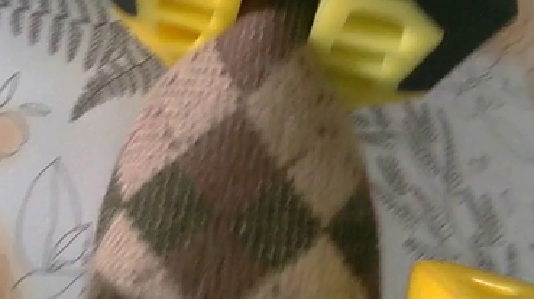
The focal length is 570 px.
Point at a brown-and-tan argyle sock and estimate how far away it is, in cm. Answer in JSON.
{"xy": [235, 253], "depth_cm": 9.4}
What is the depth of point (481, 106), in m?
0.181
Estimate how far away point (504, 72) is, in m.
0.188
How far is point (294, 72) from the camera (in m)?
0.100
